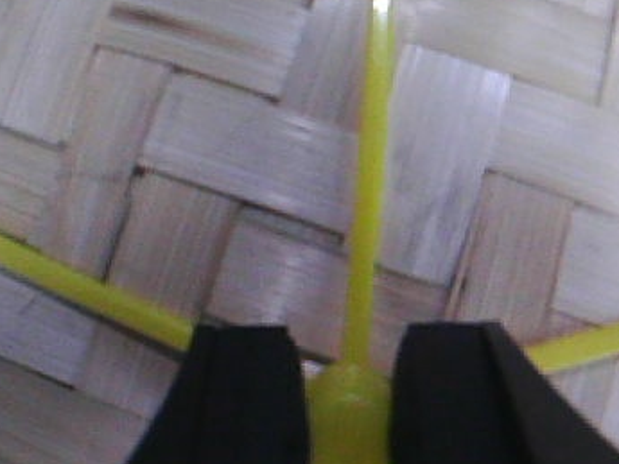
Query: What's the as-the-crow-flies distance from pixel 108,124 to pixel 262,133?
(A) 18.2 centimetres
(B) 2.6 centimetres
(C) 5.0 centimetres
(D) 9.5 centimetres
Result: B
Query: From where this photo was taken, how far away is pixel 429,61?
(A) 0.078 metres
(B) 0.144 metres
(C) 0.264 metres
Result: B
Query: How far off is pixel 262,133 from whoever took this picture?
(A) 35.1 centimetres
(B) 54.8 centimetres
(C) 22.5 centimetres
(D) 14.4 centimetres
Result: D
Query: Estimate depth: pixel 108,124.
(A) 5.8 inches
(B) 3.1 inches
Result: A
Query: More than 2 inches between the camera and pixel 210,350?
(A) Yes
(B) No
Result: A
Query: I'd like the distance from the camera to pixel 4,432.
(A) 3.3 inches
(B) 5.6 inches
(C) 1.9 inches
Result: B
